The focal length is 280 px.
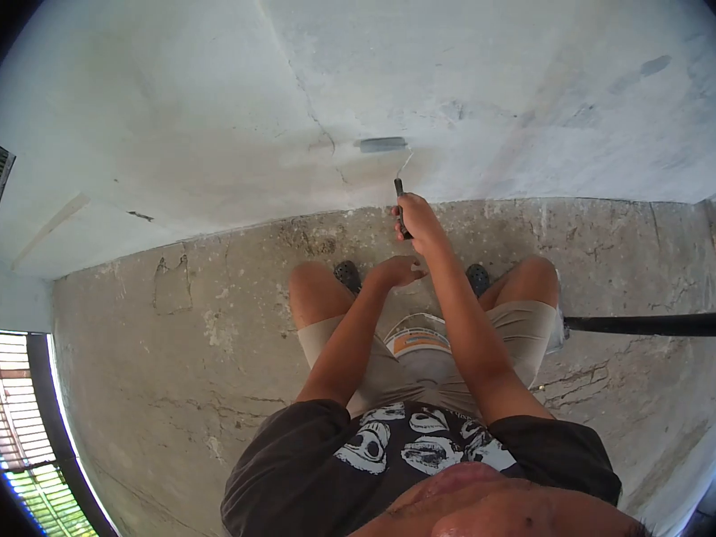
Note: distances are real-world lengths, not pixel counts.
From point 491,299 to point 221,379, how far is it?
1.139 metres

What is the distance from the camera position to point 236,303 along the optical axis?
1.119 meters

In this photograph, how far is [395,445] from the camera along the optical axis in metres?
0.317

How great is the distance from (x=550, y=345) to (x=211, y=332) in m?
1.472

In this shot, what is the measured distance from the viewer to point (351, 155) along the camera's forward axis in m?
0.696

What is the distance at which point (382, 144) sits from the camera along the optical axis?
0.631 meters

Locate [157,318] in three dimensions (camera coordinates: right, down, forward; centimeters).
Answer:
(-107.0, 26.8, 116.3)

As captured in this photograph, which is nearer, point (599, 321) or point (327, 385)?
point (327, 385)

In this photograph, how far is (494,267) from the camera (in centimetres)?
100.3

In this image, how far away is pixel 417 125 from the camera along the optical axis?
581 millimetres

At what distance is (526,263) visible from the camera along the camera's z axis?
553mm

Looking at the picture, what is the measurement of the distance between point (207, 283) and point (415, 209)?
106.6cm

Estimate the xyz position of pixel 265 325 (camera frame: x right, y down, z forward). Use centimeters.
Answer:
(-38.9, 24.0, 109.9)

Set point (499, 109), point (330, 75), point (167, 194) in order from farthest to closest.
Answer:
point (167, 194), point (499, 109), point (330, 75)

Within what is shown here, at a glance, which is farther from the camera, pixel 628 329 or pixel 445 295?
pixel 628 329

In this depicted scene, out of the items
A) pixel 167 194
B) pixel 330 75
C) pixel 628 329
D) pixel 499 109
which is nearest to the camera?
pixel 330 75

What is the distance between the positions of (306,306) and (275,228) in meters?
0.706

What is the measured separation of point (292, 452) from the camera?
0.251 m

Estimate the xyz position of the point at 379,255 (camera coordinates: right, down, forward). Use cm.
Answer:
(8.3, -4.9, 107.1)

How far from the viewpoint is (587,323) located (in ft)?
2.942

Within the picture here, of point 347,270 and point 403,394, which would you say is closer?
point 403,394

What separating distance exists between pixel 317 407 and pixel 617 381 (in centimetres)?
149.2

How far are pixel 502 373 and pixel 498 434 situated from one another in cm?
10.9
